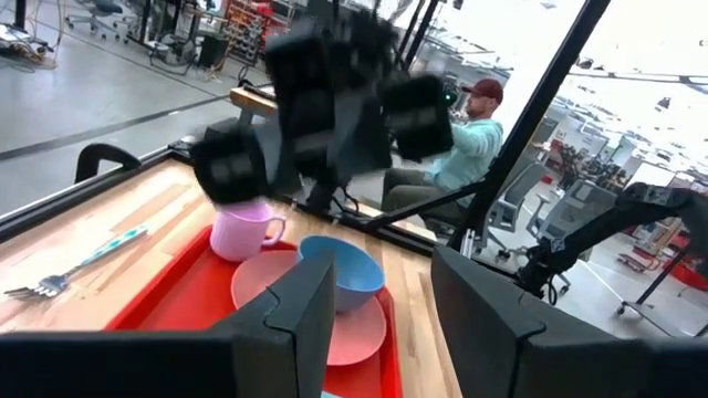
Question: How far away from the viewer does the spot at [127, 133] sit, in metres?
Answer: Around 2.772 metres

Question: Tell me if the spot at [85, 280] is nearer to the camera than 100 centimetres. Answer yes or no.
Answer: Yes

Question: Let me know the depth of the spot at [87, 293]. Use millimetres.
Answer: Around 437 millimetres

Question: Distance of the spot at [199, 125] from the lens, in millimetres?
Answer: Around 3536 millimetres

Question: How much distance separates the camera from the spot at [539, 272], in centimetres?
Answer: Around 93.2 centimetres

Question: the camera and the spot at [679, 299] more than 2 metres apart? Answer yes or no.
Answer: Yes

